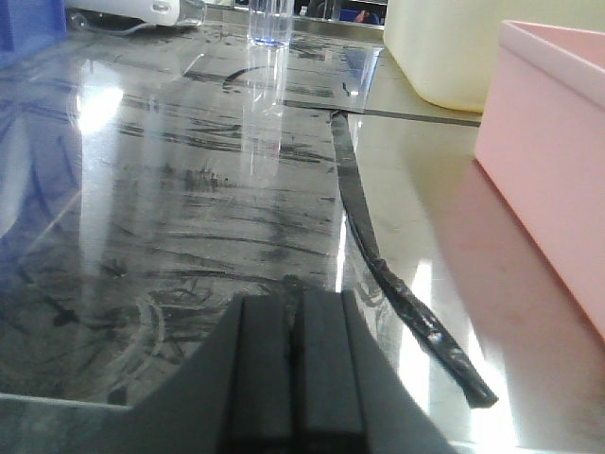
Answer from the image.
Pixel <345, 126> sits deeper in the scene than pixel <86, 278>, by 0.210 m.
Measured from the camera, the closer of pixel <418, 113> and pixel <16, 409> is pixel <16, 409>.
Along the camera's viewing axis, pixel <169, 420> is 0.065 m out.
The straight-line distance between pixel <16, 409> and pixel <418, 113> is 0.415 m.
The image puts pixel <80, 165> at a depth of 0.294 m.
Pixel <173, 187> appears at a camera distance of 0.284 m.
